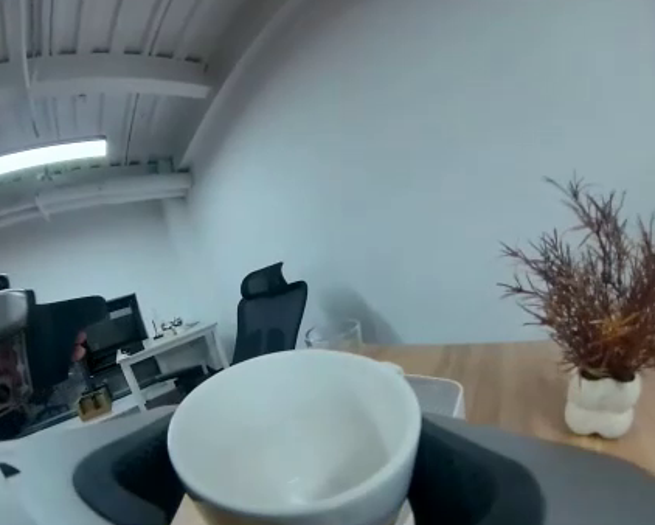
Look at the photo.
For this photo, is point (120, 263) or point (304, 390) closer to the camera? point (304, 390)
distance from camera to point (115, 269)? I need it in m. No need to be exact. That's 2.3 meters.
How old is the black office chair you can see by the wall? I can't tell how old the chair is from what I see.
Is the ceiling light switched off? No, it's lit.
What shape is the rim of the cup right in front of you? The rim of the cup is round.
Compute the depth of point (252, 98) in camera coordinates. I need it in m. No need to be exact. Point (252, 98) sits about 1.5 meters away.
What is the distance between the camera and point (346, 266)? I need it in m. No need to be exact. Estimated at 1.3 meters.
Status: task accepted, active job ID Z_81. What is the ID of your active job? My active job ID is Z_81.
